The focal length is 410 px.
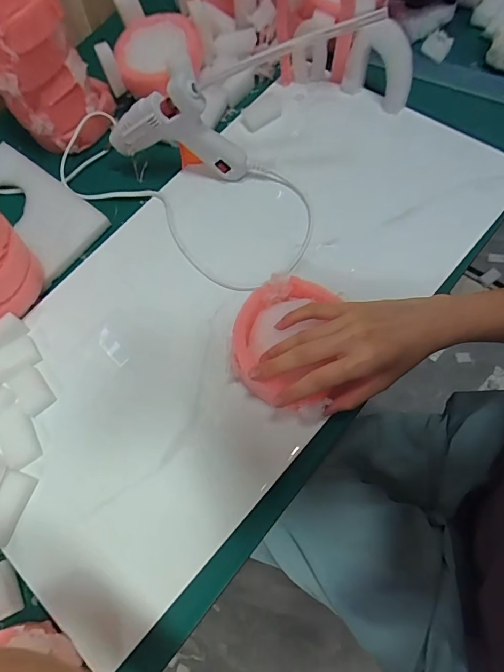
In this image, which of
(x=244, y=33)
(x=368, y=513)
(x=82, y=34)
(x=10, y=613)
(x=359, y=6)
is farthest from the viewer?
(x=82, y=34)

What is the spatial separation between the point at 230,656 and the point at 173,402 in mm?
851

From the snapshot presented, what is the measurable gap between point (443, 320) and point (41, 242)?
0.407 metres

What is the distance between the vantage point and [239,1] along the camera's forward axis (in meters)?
0.505

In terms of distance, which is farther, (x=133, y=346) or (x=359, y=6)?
(x=359, y=6)

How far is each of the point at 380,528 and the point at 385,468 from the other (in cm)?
8.6

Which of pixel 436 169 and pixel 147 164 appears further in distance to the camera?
pixel 147 164

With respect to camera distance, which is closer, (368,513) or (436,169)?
(368,513)

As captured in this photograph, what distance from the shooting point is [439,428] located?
49.1cm

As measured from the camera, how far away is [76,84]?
461mm

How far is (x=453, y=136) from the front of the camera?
46.2 cm

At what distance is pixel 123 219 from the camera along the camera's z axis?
0.466m

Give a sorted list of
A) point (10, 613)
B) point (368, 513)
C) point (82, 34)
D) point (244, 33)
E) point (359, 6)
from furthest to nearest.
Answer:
point (82, 34), point (244, 33), point (359, 6), point (368, 513), point (10, 613)

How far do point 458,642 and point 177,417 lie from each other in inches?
12.80

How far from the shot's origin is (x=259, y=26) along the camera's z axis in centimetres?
52.2

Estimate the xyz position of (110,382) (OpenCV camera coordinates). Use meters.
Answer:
(-0.135, 0.046, 0.377)

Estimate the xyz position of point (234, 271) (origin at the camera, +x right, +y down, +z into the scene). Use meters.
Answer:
(-0.019, -0.063, 0.413)

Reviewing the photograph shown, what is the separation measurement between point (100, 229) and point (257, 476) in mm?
312

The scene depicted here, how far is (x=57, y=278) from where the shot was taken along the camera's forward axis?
0.437 m

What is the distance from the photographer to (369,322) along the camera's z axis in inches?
11.94

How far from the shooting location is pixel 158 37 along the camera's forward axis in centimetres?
48.1

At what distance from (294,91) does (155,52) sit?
16.2cm

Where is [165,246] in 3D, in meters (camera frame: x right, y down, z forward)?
(-0.092, -0.092, 0.432)
